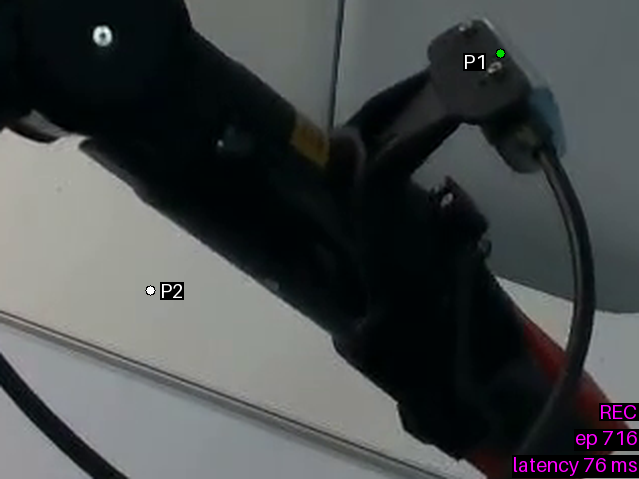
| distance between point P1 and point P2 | 42 centimetres. |
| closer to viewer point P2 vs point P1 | Point P1. |
